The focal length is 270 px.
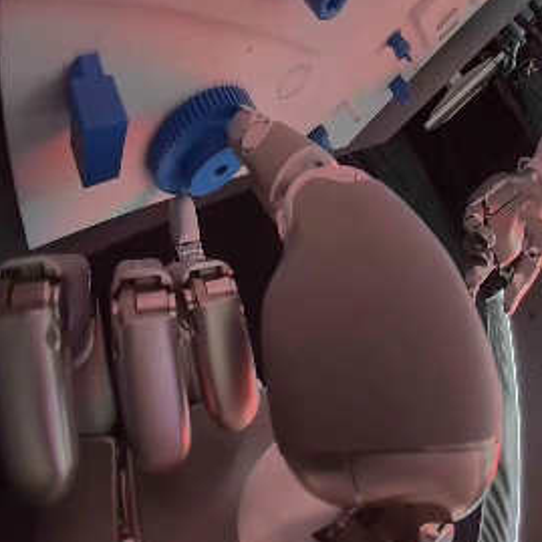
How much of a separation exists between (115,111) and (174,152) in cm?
5.5

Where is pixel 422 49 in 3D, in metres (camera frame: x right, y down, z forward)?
(0.163, -0.183, 0.224)

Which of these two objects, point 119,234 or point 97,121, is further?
point 119,234

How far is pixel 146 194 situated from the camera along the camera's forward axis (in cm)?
15.3

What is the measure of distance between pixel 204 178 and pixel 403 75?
10.84 inches

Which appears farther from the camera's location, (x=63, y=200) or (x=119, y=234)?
(x=119, y=234)

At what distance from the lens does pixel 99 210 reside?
5.25 inches

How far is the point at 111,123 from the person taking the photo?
0.058 meters

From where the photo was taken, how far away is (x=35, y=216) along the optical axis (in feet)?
0.322

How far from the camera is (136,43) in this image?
67mm

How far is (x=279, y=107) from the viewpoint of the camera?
0.168 metres

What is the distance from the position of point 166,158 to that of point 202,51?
0.042 m

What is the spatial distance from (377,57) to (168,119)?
17.9 cm

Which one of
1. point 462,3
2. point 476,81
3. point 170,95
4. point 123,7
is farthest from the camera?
point 476,81

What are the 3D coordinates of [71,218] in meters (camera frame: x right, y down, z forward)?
(-0.106, -0.020, 0.121)

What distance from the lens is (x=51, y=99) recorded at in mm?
62

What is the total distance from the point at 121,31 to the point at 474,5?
0.337 metres

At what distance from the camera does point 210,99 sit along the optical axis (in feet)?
0.355

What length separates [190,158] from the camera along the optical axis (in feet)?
0.390

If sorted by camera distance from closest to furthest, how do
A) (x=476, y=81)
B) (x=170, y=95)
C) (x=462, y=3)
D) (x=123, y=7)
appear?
(x=123, y=7), (x=170, y=95), (x=462, y=3), (x=476, y=81)

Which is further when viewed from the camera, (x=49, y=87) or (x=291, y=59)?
(x=291, y=59)

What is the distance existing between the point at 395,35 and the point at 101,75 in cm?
20.5

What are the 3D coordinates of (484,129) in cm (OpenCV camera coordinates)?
(196.5, -97.0, 190.4)
